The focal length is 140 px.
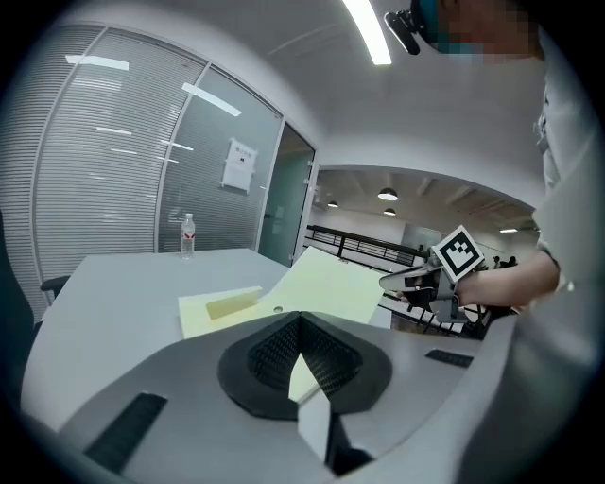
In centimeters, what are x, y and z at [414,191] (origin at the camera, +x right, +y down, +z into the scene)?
(390.3, -178.9, 393.3)

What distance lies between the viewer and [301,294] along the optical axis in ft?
1.523

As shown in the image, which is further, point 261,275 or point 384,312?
point 261,275

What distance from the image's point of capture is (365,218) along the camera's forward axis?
17.059 ft

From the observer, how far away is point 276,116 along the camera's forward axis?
4.739 feet

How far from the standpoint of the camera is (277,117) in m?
1.464

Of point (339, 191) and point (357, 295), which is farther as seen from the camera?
point (339, 191)

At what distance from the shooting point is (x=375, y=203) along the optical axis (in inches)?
176.92

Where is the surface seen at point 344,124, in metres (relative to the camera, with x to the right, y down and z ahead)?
(0.847, -2.269, 2.172)

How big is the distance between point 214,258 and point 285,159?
2.001 meters

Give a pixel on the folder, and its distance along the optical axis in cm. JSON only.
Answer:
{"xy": [320, 284], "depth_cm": 46.7}

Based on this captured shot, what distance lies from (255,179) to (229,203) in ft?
1.404

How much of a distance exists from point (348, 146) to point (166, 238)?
284.6 cm

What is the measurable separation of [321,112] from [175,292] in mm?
3263

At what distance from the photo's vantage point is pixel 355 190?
4595 mm

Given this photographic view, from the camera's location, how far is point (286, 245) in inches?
104.05

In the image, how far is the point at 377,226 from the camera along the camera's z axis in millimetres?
5006

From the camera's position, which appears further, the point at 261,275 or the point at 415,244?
the point at 415,244
